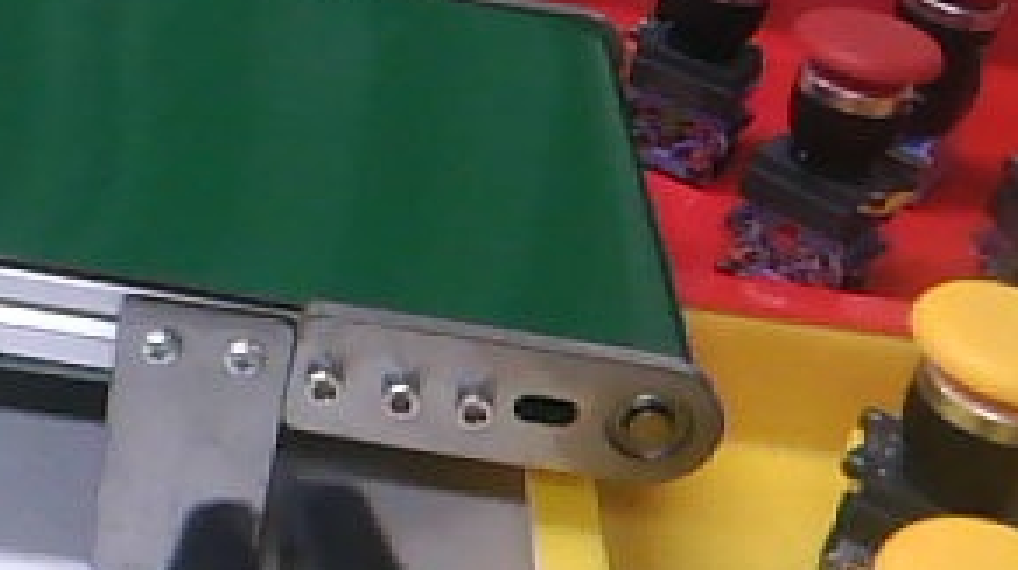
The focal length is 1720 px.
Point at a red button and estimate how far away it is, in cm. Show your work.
Location: (865, 50)
Edge pixels: (802, 50), (939, 50)
Apparent span = 939 − 802 = 137 px
Actual span ≈ 3.5 cm
Depth = focal length × actual span ÷ apparent span = 1720 × 3.5 ÷ 137 = 43.9 cm
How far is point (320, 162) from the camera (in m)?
0.370
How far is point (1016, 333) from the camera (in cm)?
33.3
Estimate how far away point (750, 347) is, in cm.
41.2
